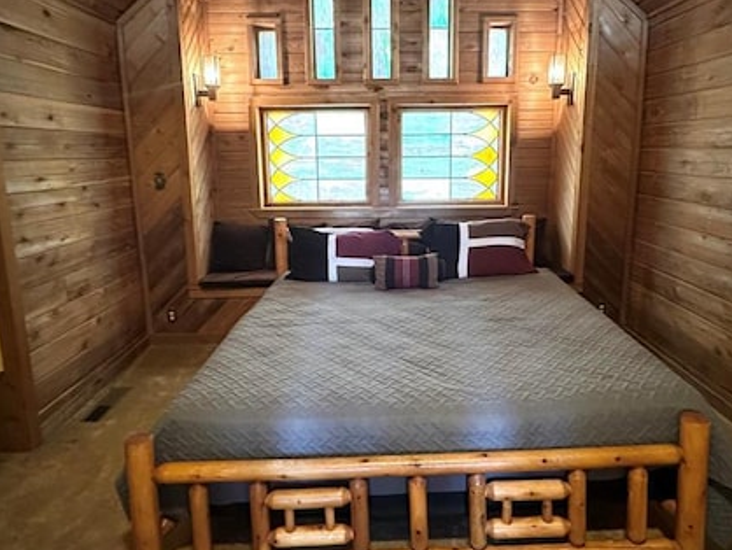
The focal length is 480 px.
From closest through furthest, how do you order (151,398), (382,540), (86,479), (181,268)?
(382,540), (86,479), (151,398), (181,268)

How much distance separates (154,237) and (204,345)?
873 mm

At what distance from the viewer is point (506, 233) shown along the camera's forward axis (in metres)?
3.37

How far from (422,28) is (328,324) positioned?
2.45 m

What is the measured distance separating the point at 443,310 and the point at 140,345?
7.46 ft

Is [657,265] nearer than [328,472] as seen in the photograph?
No

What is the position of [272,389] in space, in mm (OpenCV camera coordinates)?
(-329, 401, 1798)

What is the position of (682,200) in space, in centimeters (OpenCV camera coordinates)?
(190, -45, 278)

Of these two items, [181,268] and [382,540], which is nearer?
[382,540]

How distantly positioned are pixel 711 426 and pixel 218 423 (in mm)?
1618

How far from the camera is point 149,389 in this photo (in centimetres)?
310

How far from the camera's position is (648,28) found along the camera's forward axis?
295 cm

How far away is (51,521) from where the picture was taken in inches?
81.0

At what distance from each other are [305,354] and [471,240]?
166 cm

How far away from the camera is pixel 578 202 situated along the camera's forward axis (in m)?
3.41

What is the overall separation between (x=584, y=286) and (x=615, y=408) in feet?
6.94

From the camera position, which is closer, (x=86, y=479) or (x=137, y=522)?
(x=137, y=522)

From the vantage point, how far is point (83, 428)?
2712 mm

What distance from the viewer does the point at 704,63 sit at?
8.21 ft

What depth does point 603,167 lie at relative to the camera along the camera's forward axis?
330cm

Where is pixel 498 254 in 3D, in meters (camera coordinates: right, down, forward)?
(0.91, -0.15, 3.25)

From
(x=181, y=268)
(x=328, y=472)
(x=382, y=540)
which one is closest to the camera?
(x=328, y=472)

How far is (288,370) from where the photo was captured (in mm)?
1948
